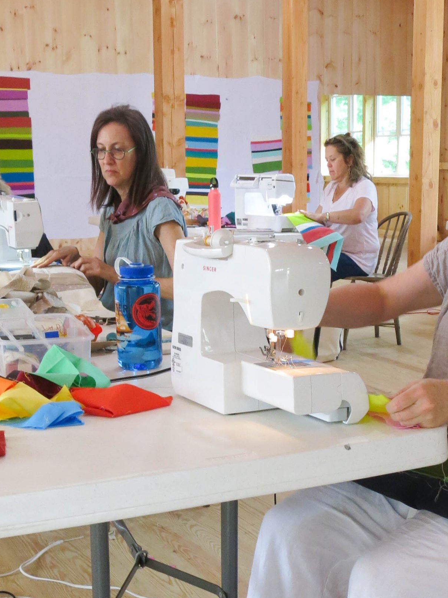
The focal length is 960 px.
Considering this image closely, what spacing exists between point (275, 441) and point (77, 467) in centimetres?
29

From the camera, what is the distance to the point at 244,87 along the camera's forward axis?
9937 mm

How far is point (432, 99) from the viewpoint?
6.56 meters

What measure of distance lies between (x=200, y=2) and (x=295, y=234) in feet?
28.1

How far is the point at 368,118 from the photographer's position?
461 inches

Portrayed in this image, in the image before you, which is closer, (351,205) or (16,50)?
(351,205)

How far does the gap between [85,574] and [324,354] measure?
268 centimetres

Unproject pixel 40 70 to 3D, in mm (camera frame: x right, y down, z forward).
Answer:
(-1656, -2053, 8907)

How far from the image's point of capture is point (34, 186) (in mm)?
9058

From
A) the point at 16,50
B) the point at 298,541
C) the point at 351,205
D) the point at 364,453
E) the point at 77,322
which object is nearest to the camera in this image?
the point at 364,453

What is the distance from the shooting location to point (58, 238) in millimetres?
9176

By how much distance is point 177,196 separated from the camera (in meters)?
5.36

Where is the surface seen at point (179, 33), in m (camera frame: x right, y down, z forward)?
(-0.31, -1.86, 6.92)

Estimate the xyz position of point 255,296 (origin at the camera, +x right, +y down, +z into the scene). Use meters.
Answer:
(0.05, 0.00, 1.44)

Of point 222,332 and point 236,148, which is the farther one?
point 236,148

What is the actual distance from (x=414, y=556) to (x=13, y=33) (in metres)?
8.12

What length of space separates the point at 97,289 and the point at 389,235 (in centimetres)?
777

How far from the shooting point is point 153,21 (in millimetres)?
7149

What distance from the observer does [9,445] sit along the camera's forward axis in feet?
4.51

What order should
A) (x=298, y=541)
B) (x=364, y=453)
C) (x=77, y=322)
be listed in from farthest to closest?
(x=77, y=322) → (x=298, y=541) → (x=364, y=453)

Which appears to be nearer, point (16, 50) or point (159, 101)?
point (159, 101)

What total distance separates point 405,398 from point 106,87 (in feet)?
26.8

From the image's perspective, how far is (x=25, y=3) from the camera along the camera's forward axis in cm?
882
